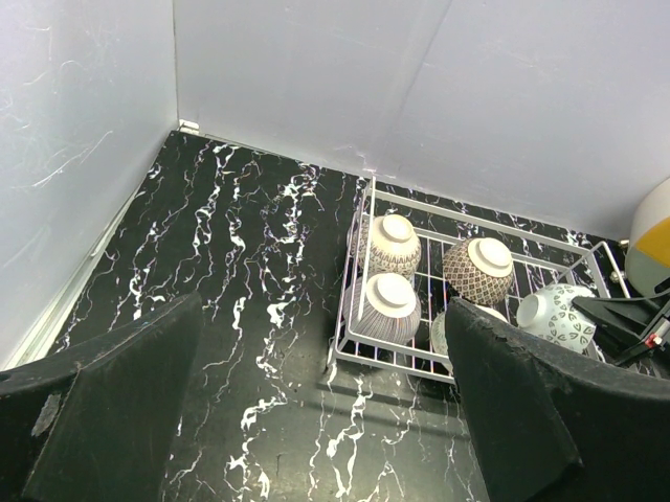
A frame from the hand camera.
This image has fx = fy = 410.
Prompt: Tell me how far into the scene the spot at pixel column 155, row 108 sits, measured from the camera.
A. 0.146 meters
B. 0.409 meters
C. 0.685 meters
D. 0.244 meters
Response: C

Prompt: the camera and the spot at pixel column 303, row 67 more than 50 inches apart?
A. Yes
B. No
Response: B

